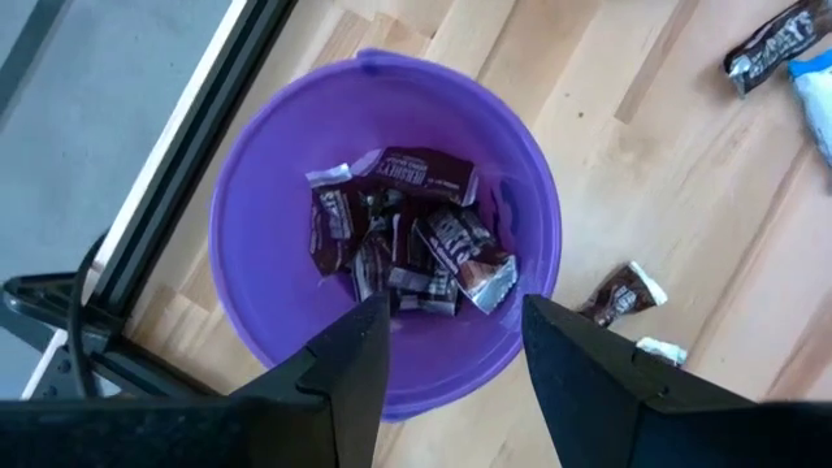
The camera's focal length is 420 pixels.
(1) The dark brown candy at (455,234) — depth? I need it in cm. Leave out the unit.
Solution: 22.7
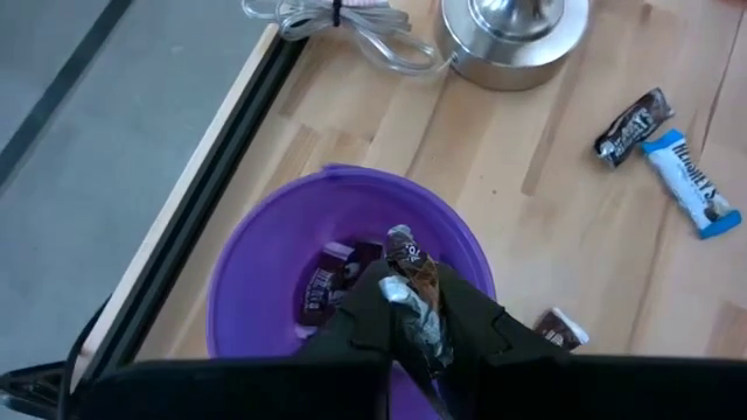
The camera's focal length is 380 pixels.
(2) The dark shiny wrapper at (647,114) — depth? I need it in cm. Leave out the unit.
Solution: 31.4
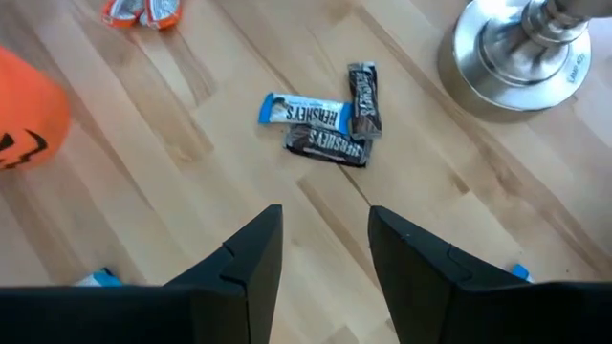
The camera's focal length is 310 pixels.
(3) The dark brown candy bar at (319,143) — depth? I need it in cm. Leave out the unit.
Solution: 30.4
